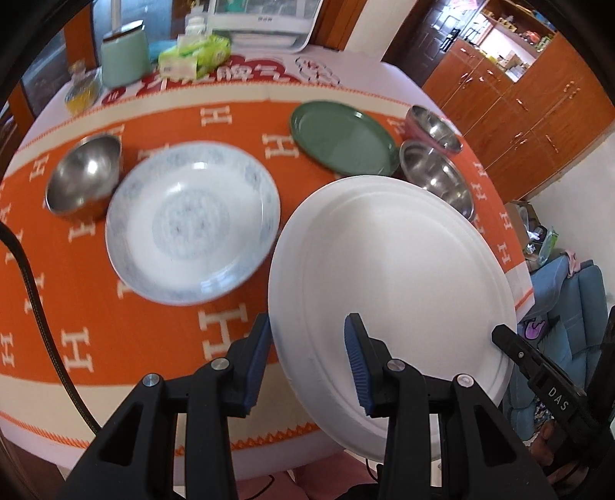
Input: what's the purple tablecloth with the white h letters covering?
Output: the tablecloth with the h's is orange, not purple, and it's covering the table
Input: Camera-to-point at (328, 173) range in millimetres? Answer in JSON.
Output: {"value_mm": 291}
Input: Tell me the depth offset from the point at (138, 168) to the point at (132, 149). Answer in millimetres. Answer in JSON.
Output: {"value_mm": 37}
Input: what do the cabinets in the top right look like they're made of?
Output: they look like they're made of reddish-brown wood.
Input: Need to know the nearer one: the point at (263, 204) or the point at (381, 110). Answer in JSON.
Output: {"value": "point at (263, 204)"}
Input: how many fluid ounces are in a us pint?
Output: there are 16 us fluid ounces in a us pint.
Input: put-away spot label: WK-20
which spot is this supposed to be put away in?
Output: it should go in spot WK-20.
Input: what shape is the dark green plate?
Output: round
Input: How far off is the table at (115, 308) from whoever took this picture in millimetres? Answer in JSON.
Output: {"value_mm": 170}
